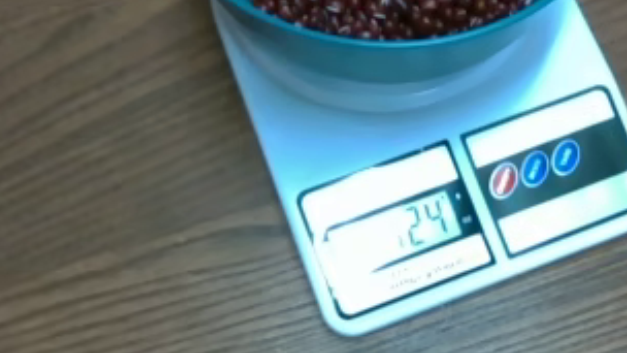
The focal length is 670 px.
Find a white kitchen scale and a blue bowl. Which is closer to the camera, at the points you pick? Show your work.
White kitchen scale: at (471, 174), depth ≈ 28.0 cm
Blue bowl: at (401, 67), depth ≈ 22.6 cm
Comparison: 22.6 < 28.0
Closer to the camera: blue bowl
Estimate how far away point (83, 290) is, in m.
0.29
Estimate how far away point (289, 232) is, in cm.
29.4
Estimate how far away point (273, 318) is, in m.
0.28
